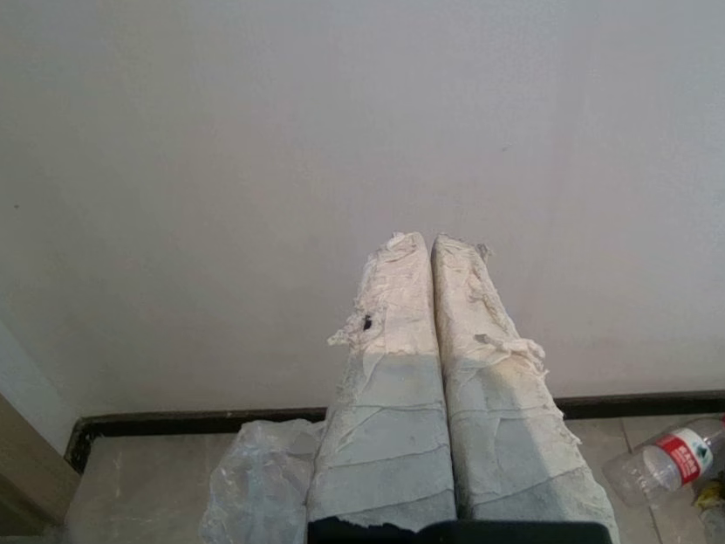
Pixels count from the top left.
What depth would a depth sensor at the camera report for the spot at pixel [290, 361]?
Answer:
~75.8 cm.
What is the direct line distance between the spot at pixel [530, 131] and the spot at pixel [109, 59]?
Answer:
~36.3 cm.
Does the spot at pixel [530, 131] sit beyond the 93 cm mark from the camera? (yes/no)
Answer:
No.
